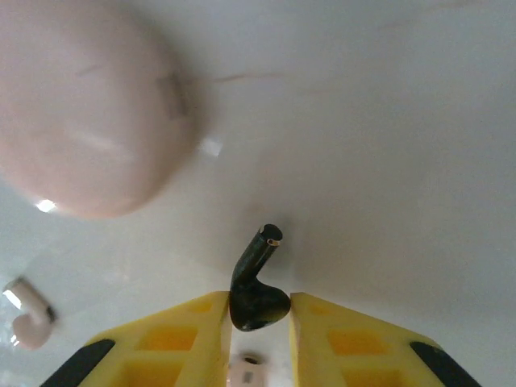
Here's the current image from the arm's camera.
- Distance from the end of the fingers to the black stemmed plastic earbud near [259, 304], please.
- 9 mm.
